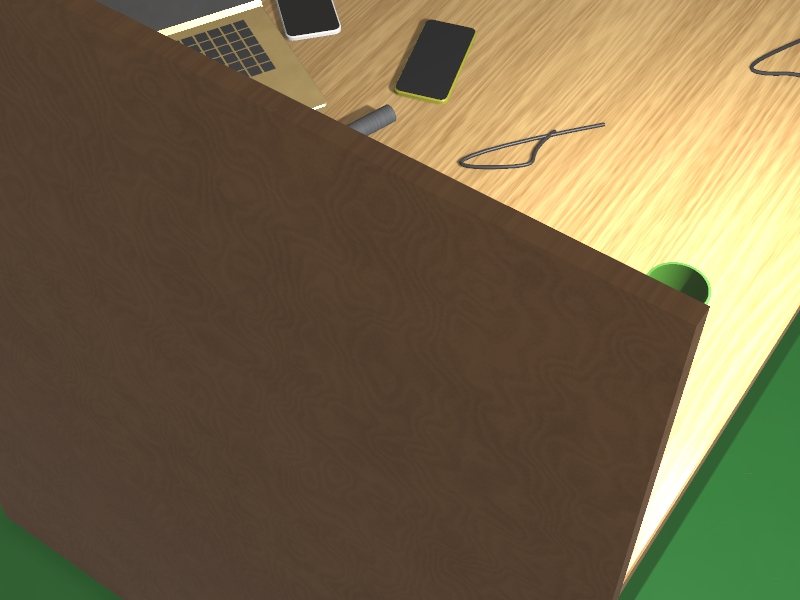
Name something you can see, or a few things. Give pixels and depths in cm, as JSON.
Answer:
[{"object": "phone", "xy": [435, 62], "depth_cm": 172.2}]

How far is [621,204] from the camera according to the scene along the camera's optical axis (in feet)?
5.167

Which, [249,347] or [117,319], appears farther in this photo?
[117,319]

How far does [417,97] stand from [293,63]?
0.576 feet

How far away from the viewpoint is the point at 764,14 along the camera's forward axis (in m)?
1.798

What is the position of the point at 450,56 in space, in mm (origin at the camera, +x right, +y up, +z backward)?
(68, 329, -1730)

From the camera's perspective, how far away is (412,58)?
172.7 centimetres

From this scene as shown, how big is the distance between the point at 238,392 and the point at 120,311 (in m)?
0.162

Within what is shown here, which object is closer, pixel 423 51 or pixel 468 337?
pixel 468 337

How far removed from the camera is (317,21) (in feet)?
5.819

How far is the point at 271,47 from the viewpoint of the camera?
1.734m

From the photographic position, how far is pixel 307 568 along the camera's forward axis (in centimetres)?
157.6

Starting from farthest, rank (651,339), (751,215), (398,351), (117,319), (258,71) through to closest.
(258,71) > (751,215) > (117,319) > (398,351) > (651,339)

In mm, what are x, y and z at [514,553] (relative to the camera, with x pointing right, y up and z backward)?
(108, -240, -1212)

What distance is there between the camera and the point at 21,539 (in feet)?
7.569

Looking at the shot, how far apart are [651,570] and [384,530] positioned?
105.2 cm

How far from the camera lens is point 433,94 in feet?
5.523

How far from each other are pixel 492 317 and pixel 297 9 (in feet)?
3.108
